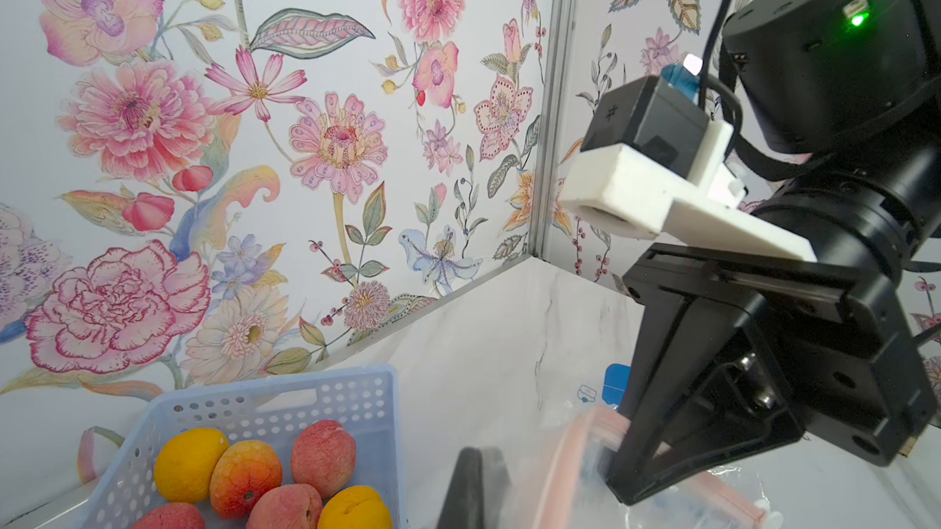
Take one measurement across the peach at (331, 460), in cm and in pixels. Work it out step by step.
Physical span ~ 6.6 cm
Edges: (296, 439), (352, 474)
Span in pixels = sqrt((352 - 296)**2 + (474 - 439)**2) = 66 px
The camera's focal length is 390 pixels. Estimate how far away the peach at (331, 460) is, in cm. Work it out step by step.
Depth = focal length * physical span / span in pixels = 390 * 6.6 / 66 = 39.0 cm
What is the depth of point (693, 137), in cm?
12.5
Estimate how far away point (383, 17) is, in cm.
55.3
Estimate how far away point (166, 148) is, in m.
0.416
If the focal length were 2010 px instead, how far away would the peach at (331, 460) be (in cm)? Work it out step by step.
Depth = focal length * physical span / span in pixels = 2010 * 6.6 / 66 = 201.0 cm
